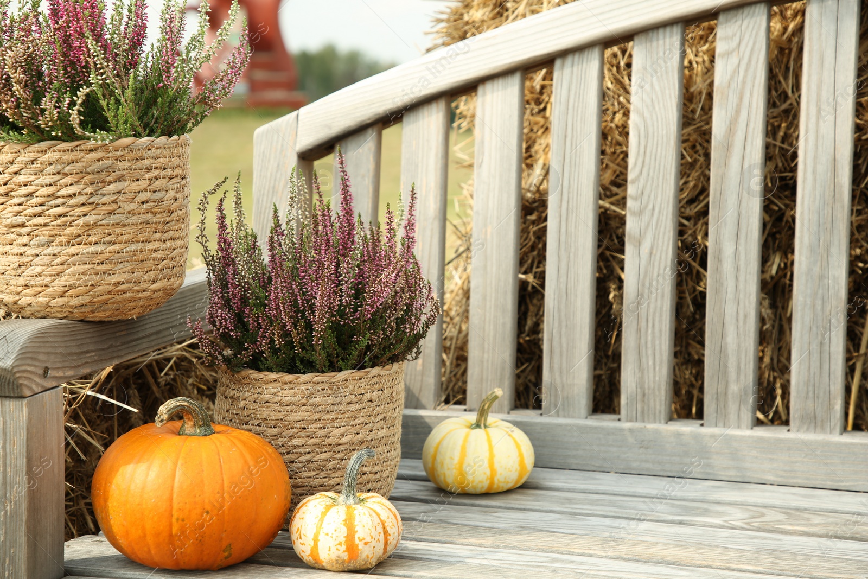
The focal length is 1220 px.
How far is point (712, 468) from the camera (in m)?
1.222
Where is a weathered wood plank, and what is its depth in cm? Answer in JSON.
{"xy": [652, 224], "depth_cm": 121.5}
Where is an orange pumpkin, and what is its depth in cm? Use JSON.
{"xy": [189, 491], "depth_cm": 98.7}
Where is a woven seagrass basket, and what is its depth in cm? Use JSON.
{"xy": [320, 422], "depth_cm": 107.8}
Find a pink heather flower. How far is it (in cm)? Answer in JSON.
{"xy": [315, 289], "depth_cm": 107.3}
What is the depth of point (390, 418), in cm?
112.0
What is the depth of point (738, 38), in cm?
118.8
